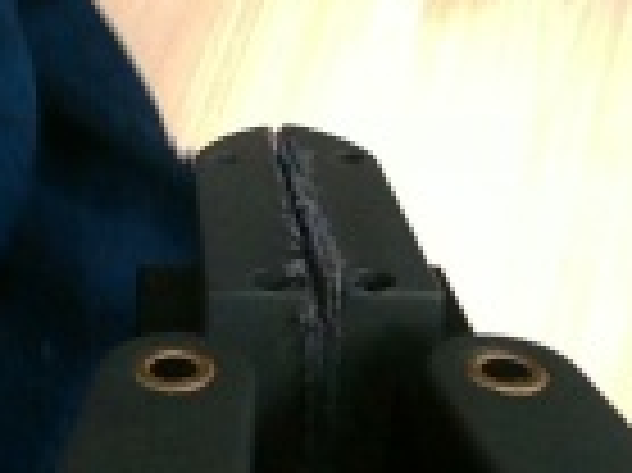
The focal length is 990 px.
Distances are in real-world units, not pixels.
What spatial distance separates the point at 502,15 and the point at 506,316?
0.08 m

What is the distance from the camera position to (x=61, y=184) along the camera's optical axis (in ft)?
0.62

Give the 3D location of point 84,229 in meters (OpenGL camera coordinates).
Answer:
(-0.046, 0.001, -0.190)

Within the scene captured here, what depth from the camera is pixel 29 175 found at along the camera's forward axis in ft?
0.57

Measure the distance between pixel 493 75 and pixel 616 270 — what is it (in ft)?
0.19

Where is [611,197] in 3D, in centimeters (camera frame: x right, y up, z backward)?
(7.3, 1.0, -26.1)

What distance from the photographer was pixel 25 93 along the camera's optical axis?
170 millimetres

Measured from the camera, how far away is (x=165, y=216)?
0.20 metres

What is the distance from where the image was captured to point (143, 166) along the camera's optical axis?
0.649ft

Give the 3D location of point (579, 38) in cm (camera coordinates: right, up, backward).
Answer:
(7.0, 5.4, -27.4)

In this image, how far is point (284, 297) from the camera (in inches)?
3.04

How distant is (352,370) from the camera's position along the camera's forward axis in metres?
0.08

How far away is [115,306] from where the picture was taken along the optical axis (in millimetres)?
191

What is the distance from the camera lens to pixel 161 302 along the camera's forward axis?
0.09 m
